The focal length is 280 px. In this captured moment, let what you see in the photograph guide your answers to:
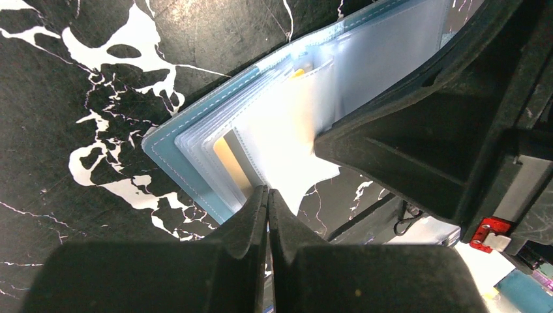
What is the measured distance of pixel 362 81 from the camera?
15.4 cm

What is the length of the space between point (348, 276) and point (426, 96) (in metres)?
0.100

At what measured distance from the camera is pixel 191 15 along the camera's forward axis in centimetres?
9.7

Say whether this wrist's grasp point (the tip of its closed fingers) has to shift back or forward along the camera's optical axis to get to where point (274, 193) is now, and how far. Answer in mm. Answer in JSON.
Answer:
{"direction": "back", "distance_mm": 18}

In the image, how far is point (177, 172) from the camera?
13.3 cm

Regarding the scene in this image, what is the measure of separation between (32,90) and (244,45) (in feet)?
0.241

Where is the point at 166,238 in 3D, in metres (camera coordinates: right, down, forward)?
(-0.061, 0.047, 0.164)

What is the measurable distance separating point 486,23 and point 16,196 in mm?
169

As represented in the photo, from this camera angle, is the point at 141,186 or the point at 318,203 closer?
the point at 141,186

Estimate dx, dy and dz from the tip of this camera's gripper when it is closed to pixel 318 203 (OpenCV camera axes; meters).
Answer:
(0.042, 0.019, 0.085)

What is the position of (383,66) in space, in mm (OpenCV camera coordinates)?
(63, -52, 157)

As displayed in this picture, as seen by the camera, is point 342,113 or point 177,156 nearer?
point 177,156

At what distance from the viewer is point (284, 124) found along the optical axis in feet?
0.454

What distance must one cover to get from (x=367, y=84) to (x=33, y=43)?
0.145m

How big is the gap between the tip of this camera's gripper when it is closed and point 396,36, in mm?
109

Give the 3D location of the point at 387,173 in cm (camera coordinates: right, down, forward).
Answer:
(5.9, 0.7, 14.2)

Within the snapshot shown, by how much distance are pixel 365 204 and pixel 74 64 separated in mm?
267

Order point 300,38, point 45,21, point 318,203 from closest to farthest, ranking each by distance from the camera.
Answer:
point 45,21 → point 300,38 → point 318,203

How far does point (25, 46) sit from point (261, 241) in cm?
8.9

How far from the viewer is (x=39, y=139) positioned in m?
0.097

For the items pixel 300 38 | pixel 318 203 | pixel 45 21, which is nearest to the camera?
pixel 45 21

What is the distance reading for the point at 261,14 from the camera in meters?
0.110

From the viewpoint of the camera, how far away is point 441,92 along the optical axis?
10.3 cm

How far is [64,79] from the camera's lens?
90 millimetres

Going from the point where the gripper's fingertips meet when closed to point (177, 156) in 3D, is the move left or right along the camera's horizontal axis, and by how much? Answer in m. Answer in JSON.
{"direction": "left", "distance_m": 0.039}

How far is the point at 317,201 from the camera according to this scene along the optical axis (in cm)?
23.1

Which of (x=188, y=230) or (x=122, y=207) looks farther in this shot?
(x=188, y=230)
